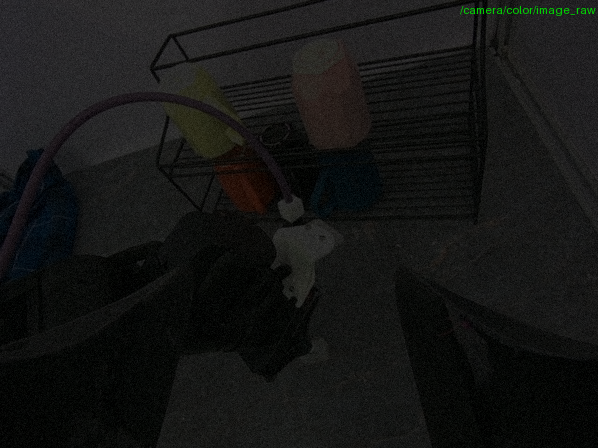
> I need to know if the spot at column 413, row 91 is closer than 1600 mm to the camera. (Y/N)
Y
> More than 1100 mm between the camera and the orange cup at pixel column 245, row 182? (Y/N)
N
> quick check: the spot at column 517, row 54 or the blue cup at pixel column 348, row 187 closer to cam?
blue cup at pixel column 348, row 187
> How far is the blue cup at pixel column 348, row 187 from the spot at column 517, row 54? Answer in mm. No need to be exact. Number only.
428
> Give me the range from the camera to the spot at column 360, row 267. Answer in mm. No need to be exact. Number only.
521
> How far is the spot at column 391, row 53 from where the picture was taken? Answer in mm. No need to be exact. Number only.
724
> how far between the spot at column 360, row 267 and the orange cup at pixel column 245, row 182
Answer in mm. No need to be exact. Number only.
211
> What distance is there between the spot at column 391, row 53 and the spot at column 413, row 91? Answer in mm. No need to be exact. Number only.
115
